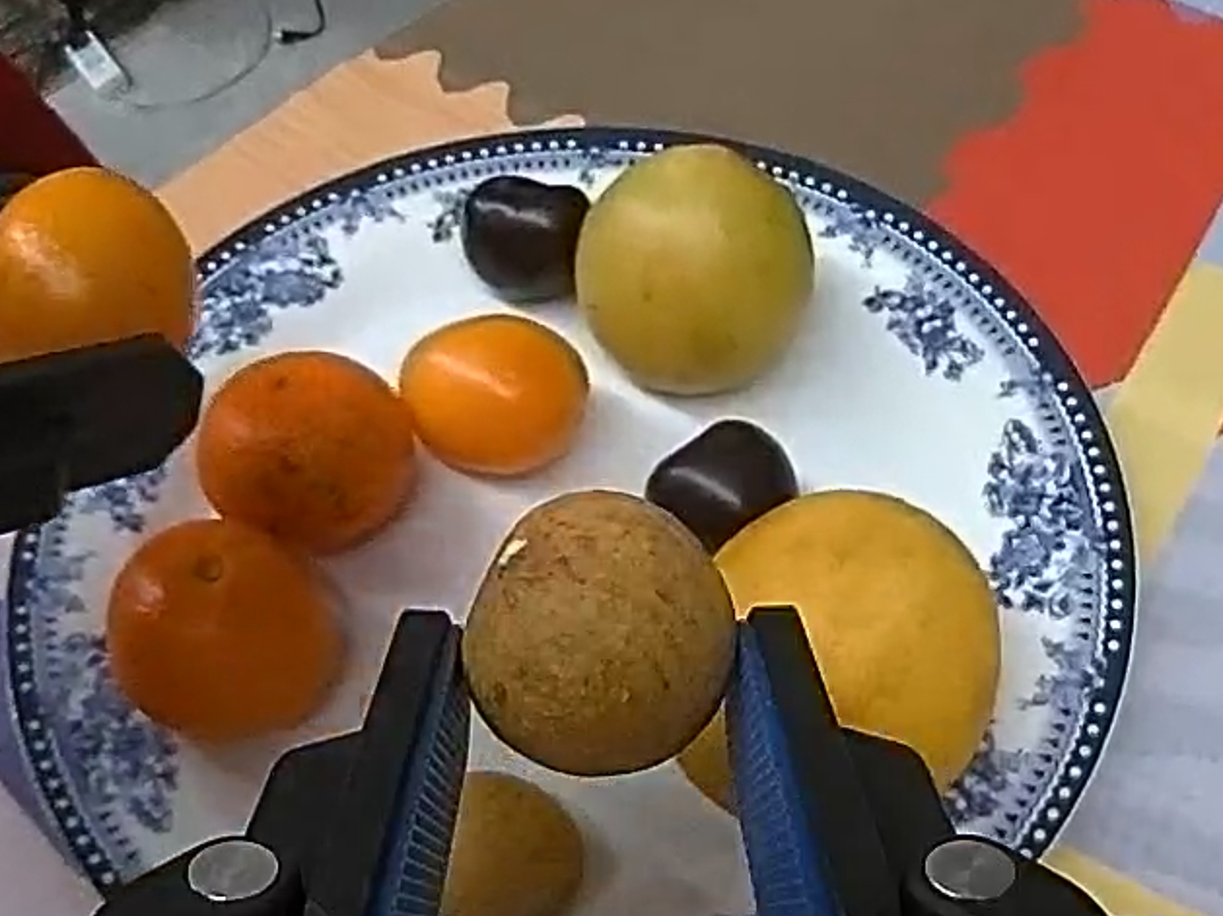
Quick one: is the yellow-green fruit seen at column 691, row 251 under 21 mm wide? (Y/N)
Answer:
N
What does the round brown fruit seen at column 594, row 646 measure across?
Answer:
I'd say 27 mm.
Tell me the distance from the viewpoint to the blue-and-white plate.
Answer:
249 mm from the camera.
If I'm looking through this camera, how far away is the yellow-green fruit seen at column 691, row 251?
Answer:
It's roughly 232 mm from the lens.
